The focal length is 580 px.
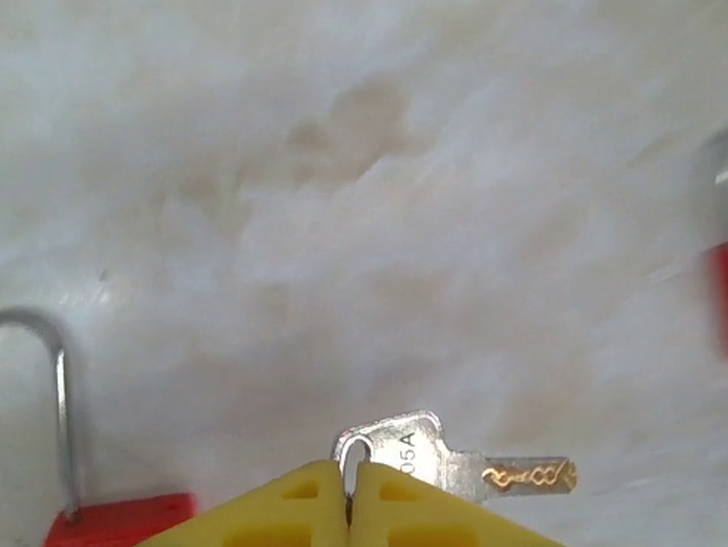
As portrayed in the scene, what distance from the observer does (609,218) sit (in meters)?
0.211

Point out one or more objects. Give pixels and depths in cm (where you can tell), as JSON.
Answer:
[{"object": "pinched key", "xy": [458, 467]}, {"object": "padlock", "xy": [115, 541], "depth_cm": 14.9}]

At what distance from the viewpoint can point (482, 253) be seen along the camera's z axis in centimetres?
19.7

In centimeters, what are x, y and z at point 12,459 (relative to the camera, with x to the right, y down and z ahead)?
(-9.9, 5.2, 15.8)

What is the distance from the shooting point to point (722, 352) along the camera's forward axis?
9.09 inches

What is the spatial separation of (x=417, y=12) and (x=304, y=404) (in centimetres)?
12.9

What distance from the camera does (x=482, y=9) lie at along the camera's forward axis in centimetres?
19.2

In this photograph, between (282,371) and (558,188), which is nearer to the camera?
(282,371)

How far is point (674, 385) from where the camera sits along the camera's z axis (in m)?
0.225

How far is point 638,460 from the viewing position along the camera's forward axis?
22.2 cm

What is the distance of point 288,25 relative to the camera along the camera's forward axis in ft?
0.570

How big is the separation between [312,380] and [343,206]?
0.182ft

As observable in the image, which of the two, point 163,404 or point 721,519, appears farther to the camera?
point 721,519

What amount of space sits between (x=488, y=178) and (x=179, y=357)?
0.114 meters

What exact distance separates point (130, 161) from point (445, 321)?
0.359 ft

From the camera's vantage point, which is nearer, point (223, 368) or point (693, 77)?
point (223, 368)

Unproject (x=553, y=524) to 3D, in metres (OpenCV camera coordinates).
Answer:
(0.069, 0.092, 0.212)

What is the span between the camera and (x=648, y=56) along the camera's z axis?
212mm
